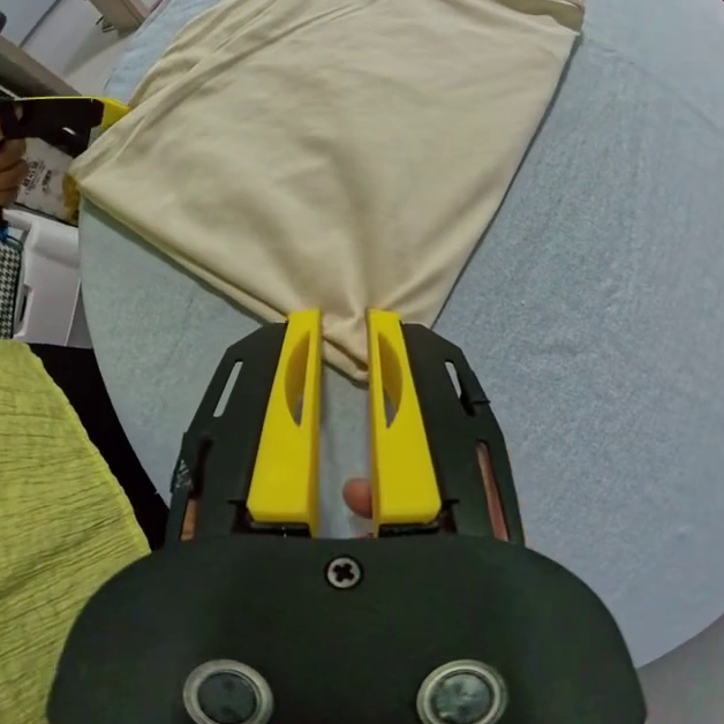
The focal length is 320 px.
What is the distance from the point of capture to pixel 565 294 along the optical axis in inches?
10.40

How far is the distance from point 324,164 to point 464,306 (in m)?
0.181

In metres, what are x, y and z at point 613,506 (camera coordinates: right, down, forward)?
(0.270, 0.162, 0.269)

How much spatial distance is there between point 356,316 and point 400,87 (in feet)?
0.772

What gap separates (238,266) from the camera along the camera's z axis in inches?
10.73

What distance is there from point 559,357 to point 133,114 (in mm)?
560

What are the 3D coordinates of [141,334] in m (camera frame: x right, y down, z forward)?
(-0.240, -0.025, 0.302)

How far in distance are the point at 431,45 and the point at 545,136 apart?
0.524ft

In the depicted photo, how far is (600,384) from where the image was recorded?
0.265 meters

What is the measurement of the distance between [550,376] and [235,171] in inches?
14.11

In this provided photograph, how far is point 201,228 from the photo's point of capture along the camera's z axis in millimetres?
273

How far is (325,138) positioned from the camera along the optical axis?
256 millimetres

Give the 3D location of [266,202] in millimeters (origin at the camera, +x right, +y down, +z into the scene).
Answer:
(-88, -146, 266)

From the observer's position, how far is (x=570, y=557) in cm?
27.6

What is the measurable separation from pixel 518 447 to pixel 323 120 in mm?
361

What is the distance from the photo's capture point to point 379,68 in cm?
24.5

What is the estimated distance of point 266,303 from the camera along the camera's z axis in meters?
0.278

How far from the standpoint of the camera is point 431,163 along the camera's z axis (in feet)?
0.822
